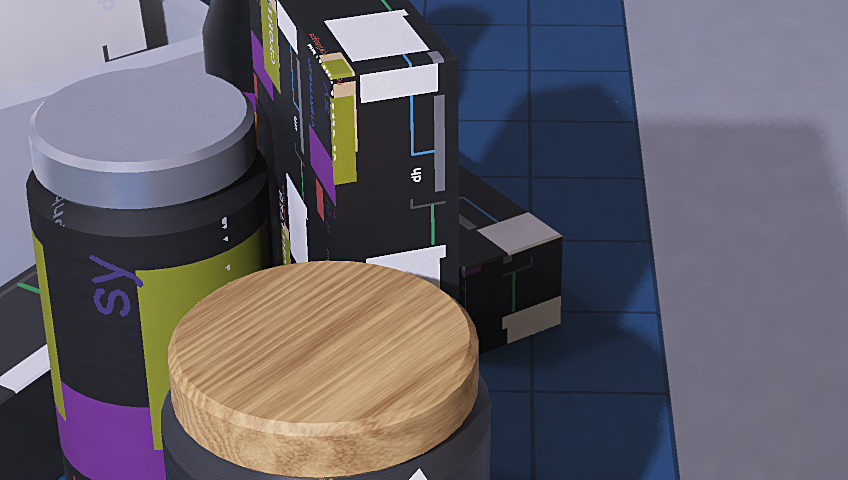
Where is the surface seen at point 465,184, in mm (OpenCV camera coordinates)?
(15, -21, 702)

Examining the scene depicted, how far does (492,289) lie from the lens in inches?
26.05

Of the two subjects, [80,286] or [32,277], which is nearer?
[80,286]

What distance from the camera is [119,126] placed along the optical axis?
51.2 cm

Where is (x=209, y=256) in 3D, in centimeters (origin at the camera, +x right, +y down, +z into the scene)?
(-5.8, 0.4, 51.0)

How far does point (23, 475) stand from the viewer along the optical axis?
598mm

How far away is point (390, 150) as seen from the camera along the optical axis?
46.8 cm

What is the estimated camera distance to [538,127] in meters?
0.826

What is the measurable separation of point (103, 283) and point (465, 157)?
31.5 centimetres

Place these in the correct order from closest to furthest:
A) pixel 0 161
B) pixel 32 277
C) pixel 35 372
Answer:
pixel 35 372 < pixel 32 277 < pixel 0 161

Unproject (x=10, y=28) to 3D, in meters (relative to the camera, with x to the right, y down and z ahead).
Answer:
(-0.155, -0.080, 0.708)

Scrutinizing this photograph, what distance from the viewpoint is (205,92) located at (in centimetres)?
52.9

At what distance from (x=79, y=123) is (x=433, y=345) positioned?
0.139 m

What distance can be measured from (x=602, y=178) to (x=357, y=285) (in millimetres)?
346

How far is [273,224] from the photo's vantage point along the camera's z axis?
553 mm

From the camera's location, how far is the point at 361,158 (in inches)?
18.36

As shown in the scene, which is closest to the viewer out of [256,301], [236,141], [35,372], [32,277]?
[256,301]

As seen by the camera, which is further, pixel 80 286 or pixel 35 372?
pixel 35 372

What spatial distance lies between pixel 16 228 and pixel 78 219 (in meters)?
0.209

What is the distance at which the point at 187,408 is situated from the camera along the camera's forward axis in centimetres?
42.0

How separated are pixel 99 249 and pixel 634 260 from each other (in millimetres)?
280

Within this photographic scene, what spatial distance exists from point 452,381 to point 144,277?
122 millimetres

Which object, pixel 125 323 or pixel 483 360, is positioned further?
pixel 483 360
